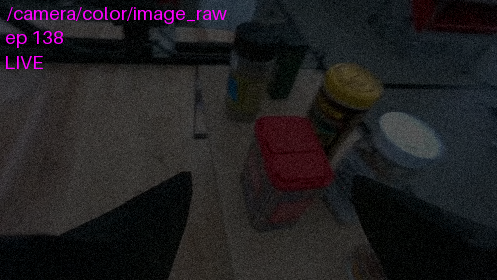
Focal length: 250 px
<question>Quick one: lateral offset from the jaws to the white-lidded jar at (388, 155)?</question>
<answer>Right by 0.09 meters.</answer>
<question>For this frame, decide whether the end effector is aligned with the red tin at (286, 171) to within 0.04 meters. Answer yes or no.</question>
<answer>Yes.</answer>
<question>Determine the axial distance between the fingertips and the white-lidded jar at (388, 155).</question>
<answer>0.07 meters.</answer>
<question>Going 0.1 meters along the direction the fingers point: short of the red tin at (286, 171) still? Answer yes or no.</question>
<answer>No.</answer>
